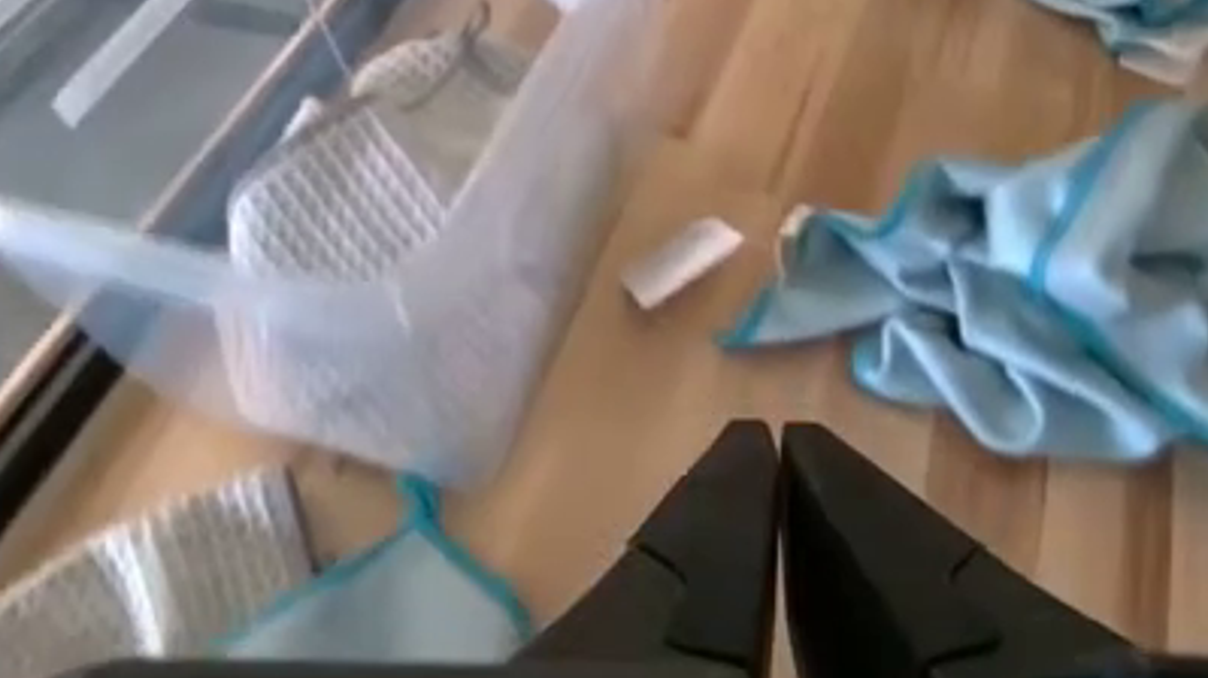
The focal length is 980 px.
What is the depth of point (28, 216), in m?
0.249
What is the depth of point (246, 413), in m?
0.366
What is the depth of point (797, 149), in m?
0.462
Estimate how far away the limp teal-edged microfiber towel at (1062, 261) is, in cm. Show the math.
Physical size ≈ 11.7 cm
Endpoints: (1020, 454), (1089, 141)
Size in pixels = √((1089 - 1020)² + (454 - 141)²) = 321 px
Depth = focal length · physical size / size in pixels = 980 · 11.7 / 321 = 35.7 cm
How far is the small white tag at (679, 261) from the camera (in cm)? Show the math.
Physical size ≈ 5.1 cm
Endpoints: (630, 295), (730, 227)
Size in pixels = √((730 - 630)² + (295 - 227)²) = 121 px
Depth = focal length · physical size / size in pixels = 980 · 5.1 / 121 = 41.3 cm
